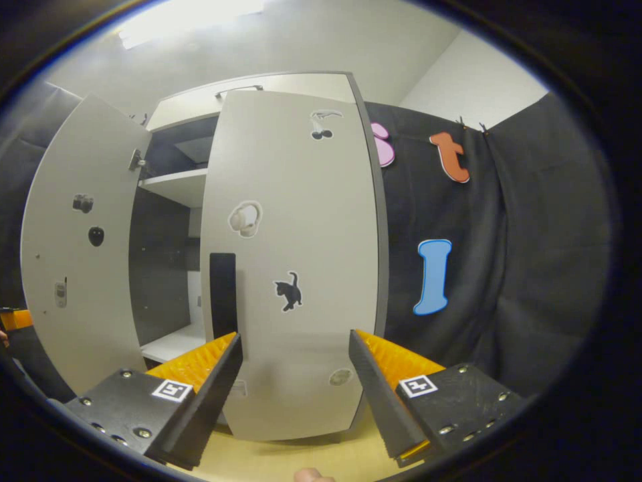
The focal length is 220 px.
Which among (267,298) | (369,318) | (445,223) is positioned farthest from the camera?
(445,223)

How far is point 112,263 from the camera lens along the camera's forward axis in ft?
0.87

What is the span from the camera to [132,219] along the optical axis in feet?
1.10

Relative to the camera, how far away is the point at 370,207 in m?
0.33

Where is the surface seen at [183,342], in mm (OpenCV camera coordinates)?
(-356, 309, 425)

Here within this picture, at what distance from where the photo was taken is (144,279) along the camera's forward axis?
0.38m

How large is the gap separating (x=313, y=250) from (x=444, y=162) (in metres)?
0.78

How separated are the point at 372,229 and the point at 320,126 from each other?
0.21 meters

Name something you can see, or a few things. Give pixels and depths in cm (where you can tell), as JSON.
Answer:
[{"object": "black cat", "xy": [287, 292], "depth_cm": 27.9}, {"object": "handle", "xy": [223, 294]}]

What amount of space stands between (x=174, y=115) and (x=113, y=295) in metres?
0.48

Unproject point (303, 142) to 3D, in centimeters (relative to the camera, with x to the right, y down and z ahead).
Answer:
(-2.2, -17.5, 30.4)

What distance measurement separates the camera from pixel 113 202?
262mm

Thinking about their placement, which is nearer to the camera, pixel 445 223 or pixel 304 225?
pixel 304 225

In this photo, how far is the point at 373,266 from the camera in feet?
1.05

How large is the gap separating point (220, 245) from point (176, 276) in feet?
1.39

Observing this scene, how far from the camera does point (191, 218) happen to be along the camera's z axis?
2.026 feet

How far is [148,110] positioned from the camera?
0.64 meters

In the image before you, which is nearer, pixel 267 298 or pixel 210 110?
pixel 267 298
